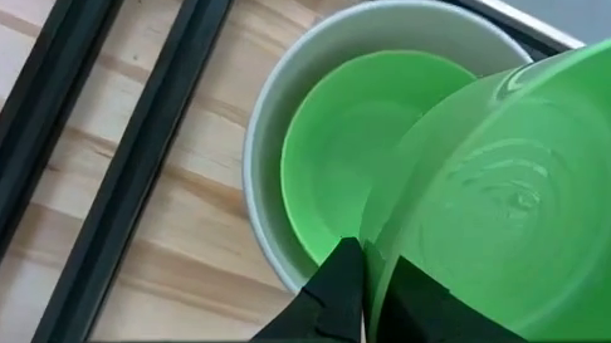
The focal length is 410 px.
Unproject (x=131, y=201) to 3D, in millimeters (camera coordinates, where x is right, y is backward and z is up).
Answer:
(-90, -214, -16)

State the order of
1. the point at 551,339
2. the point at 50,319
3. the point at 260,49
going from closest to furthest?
the point at 551,339
the point at 50,319
the point at 260,49

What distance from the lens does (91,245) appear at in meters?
0.21

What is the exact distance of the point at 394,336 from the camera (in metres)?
0.07

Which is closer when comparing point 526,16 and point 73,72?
point 73,72

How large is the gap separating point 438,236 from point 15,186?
20.2 centimetres

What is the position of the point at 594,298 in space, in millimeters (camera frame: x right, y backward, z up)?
(103, -137, -45)

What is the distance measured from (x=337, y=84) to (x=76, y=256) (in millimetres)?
156

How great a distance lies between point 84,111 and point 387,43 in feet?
0.55

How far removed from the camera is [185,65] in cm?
22.5

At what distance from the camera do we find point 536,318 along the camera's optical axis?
0.463 feet

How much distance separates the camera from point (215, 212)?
9.23 inches

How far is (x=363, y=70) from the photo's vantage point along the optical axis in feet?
0.68

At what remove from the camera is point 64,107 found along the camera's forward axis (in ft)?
0.73

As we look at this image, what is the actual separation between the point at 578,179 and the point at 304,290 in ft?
0.36

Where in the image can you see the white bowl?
[284,106]

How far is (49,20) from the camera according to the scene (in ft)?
0.72

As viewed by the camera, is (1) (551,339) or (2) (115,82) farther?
(2) (115,82)
